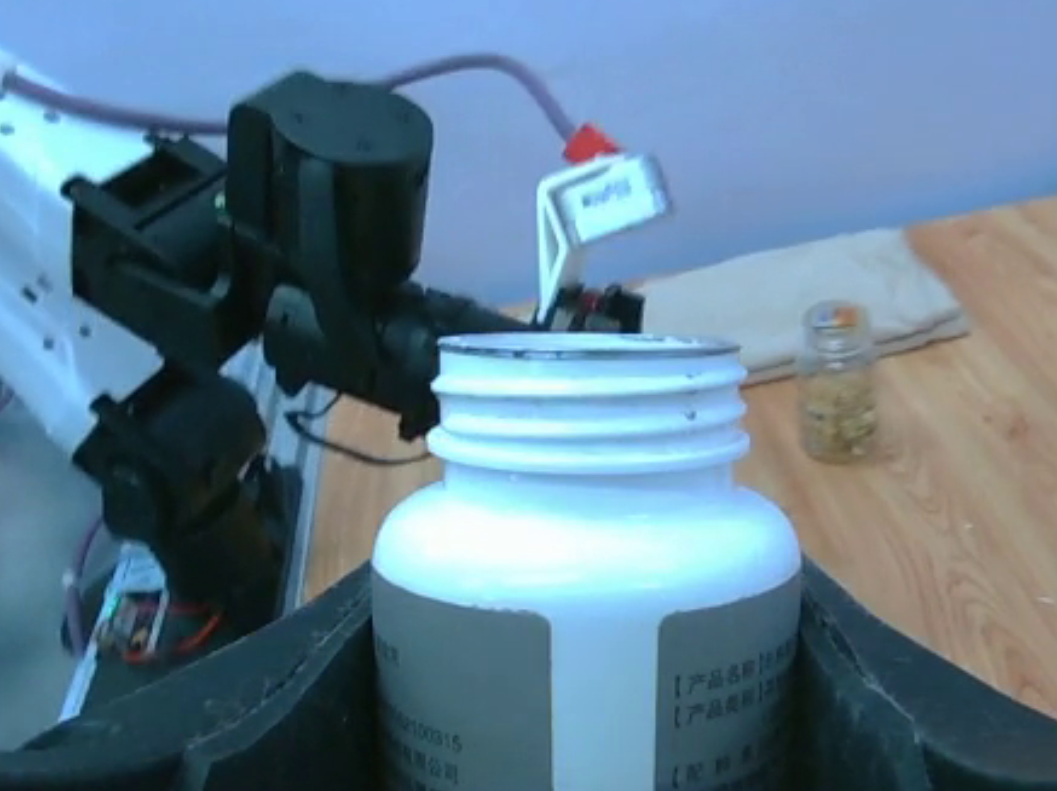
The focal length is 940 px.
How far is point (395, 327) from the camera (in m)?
0.37
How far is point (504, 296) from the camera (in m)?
0.84
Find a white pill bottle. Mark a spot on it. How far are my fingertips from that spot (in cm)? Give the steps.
Where the fingertips would meet: pixel (595, 560), depth ≈ 14.9 cm
White pill bottle: pixel (586, 598), depth ≈ 8.8 cm
Ahead = object depth - fingertip depth = 8.8 - 14.9 = -6.1 cm
Right of the fingertips ≈ 0.2 cm
Down from the fingertips ≈ -0.4 cm
Straight-line distance = √(ahead² + right² + down²) = √((-6.1)² + 0.2² + (-0.4)²) = 6.1 cm
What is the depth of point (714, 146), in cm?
79.0
